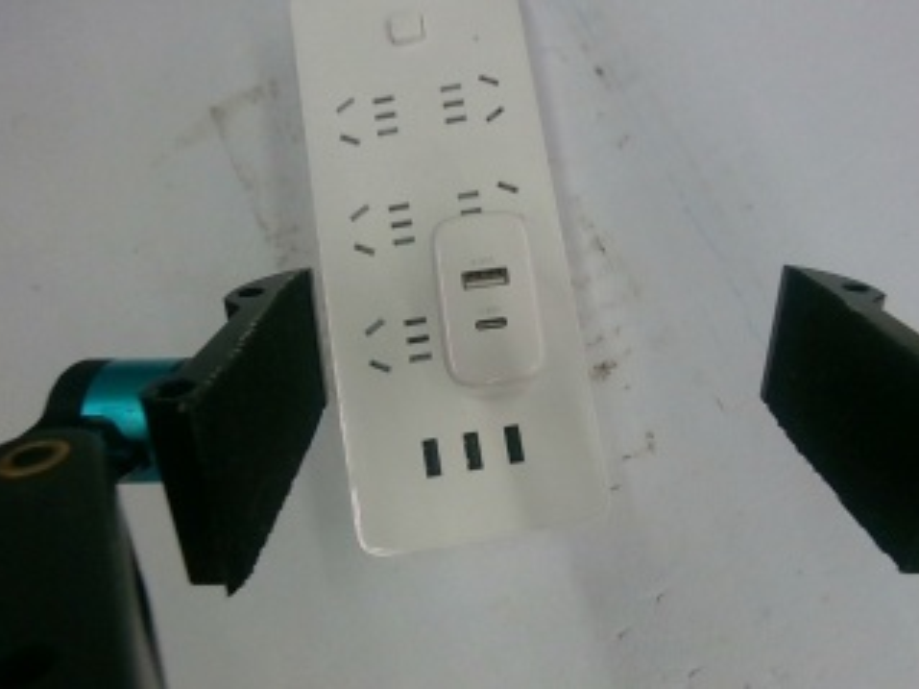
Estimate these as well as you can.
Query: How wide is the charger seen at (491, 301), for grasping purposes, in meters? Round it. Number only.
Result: 0.03
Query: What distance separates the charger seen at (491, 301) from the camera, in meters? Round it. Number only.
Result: 0.22
